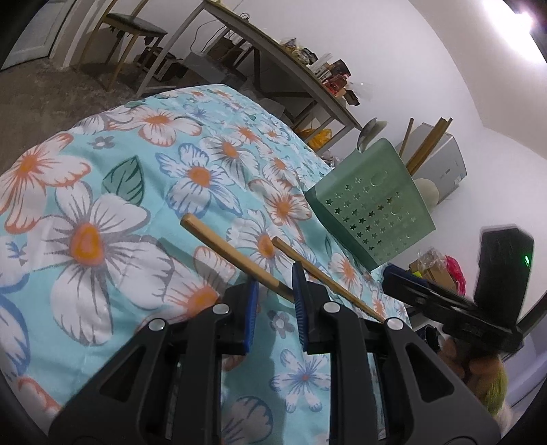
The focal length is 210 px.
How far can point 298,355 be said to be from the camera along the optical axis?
104mm

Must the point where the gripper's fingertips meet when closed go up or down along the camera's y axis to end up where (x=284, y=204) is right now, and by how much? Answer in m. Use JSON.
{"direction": "up", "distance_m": 0.047}

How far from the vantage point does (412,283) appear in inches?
5.45

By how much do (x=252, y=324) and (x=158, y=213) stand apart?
69 mm

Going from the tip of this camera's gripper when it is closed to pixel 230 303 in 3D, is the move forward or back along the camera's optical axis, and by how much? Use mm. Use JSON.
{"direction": "back", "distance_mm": 48}

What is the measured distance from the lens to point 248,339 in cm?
6.6

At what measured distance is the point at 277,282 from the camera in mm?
110

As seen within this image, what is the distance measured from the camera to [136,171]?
9.3 centimetres

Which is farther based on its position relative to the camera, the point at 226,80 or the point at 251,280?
the point at 226,80

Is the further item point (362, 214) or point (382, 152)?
point (362, 214)

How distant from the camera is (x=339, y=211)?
273 mm

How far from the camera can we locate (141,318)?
0.199 feet

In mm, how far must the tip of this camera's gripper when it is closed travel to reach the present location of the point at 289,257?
31

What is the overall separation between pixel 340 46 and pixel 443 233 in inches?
90.20

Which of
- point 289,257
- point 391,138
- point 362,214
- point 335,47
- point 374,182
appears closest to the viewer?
point 289,257

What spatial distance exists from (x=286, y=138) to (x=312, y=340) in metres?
0.390

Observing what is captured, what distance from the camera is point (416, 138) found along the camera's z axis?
1872 millimetres

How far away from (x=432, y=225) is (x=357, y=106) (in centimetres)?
220.3

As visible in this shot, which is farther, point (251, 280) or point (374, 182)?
point (374, 182)

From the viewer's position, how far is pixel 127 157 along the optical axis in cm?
9.2

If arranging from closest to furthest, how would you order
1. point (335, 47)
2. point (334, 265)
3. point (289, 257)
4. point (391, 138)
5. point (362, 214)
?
point (289, 257) → point (334, 265) → point (362, 214) → point (335, 47) → point (391, 138)

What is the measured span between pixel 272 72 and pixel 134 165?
6.622 feet

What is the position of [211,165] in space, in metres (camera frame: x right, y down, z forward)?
(-0.048, -0.039, 0.149)

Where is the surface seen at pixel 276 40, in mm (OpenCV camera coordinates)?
(15, -1618, 1421)

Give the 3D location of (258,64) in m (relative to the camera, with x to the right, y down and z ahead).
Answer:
(-0.146, -1.406, 1.556)

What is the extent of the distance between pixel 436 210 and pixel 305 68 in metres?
2.175

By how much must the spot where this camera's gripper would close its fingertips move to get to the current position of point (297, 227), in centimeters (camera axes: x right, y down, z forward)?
(2.3, -2.6, 7.5)
